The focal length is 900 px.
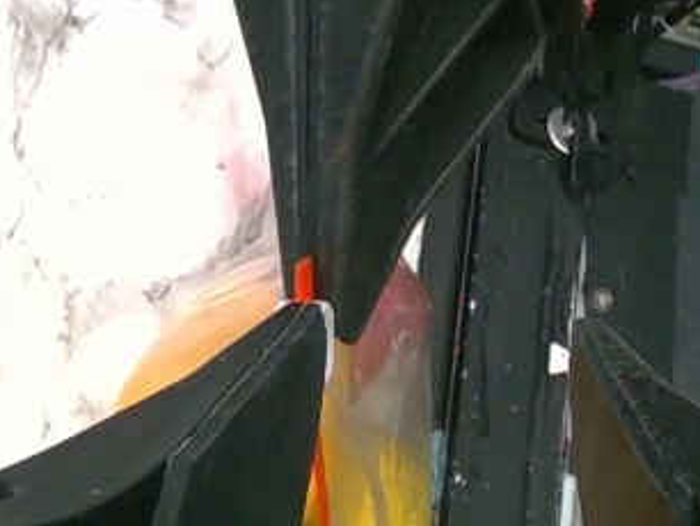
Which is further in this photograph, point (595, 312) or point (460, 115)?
point (595, 312)

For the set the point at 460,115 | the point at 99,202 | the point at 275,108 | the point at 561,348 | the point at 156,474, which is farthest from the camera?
the point at 561,348

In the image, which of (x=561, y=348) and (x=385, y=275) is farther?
(x=561, y=348)

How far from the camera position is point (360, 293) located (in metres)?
0.174

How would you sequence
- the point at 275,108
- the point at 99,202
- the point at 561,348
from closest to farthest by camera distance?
the point at 275,108 → the point at 99,202 → the point at 561,348

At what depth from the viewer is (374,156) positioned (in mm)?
166

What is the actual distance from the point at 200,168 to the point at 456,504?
209 millimetres

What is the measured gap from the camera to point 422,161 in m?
0.184

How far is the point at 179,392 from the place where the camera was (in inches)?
4.34

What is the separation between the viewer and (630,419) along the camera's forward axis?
9.5 centimetres

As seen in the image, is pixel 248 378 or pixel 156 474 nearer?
pixel 156 474

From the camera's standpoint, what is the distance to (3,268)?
423 millimetres

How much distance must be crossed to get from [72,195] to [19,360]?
0.078m

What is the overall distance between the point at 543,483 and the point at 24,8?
1.137 ft

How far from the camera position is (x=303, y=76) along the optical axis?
15.9 cm

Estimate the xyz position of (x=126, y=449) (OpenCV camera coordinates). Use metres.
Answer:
(-0.022, 0.018, 0.093)

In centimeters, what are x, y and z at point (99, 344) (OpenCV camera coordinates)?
(-11.1, 3.6, 42.6)

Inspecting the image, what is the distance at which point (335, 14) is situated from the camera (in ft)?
0.498

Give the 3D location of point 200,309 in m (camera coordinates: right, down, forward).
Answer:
(-0.047, 0.015, 0.299)

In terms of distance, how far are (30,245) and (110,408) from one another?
3.22 inches

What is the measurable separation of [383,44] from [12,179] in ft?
1.053

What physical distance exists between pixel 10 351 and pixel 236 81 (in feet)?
0.541

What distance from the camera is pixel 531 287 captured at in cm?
47.6
